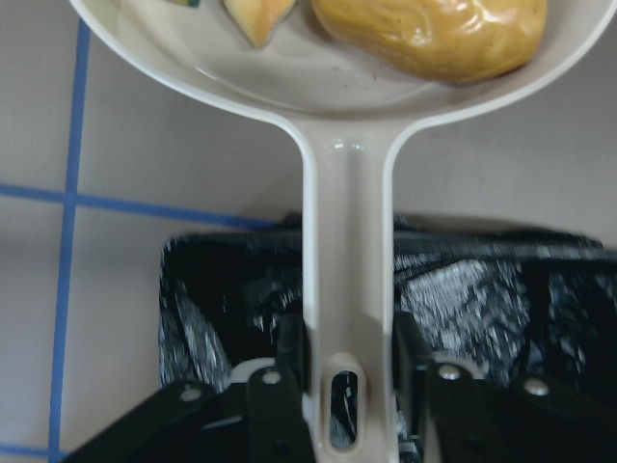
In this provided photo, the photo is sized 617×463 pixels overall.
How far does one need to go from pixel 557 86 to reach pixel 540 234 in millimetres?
126

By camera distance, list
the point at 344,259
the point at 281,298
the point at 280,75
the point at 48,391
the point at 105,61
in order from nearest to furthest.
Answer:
1. the point at 344,259
2. the point at 280,75
3. the point at 281,298
4. the point at 105,61
5. the point at 48,391

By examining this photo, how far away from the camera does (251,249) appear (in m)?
0.32

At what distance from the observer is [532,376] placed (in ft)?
0.35

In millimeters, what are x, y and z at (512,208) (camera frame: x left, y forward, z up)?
(-170, 390, 19)

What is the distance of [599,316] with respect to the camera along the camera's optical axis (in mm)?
376

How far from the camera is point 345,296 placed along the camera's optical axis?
0.486 feet

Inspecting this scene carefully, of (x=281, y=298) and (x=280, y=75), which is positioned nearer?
(x=280, y=75)

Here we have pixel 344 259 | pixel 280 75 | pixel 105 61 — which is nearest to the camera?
pixel 344 259

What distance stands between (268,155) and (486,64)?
9.29 inches

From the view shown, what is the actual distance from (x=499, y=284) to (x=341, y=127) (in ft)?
0.89

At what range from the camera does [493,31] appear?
0.16m

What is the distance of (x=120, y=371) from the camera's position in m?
0.40

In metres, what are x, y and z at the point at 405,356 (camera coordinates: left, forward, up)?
(-0.025, 0.126, -0.035)

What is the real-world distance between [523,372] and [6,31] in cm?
51.7

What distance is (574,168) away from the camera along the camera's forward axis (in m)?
0.39

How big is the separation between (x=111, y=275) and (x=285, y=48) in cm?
28.7

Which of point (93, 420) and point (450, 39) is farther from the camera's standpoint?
point (93, 420)

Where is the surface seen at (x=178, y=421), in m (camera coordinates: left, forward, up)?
(0.029, 0.094, -0.040)

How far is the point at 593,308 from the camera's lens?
14.72 inches

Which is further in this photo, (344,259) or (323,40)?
(323,40)

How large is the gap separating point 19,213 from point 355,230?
0.35m

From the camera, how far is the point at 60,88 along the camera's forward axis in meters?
0.37
